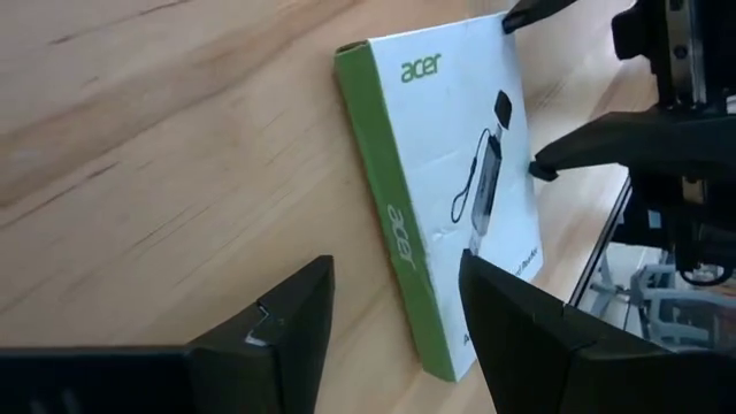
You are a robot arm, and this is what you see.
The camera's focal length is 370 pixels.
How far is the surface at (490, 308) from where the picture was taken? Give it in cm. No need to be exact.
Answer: The surface at (490, 308) sits about 8 cm away.
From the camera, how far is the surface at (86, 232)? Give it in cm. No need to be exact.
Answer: Estimated at 7 cm.
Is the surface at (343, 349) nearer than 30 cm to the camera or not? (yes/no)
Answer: yes
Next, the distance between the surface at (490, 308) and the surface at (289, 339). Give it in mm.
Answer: 45 mm
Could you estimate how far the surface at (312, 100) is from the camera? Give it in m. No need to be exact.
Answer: It's about 0.11 m away.
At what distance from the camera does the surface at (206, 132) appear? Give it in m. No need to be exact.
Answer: It's about 0.09 m away.
